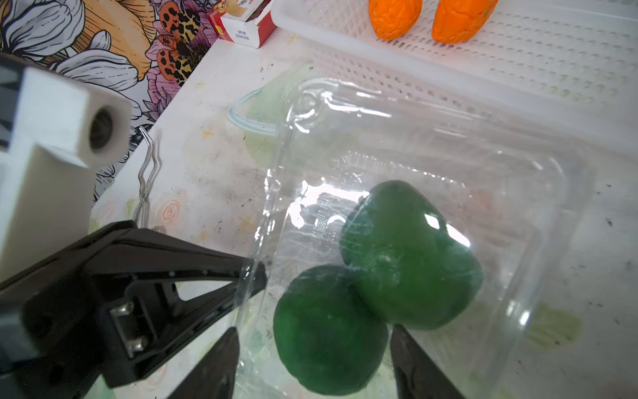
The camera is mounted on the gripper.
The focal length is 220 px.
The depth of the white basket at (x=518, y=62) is 242 mm.
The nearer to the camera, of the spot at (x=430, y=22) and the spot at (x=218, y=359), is the spot at (x=218, y=359).
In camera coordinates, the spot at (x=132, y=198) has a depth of 368 mm.
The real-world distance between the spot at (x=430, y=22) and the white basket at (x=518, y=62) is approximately 121 mm.
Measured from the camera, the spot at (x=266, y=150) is 314 mm away.
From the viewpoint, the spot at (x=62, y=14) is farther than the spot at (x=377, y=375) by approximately 163 mm.
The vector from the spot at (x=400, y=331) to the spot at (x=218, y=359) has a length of 67 mm.
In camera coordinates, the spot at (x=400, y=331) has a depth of 87 mm.
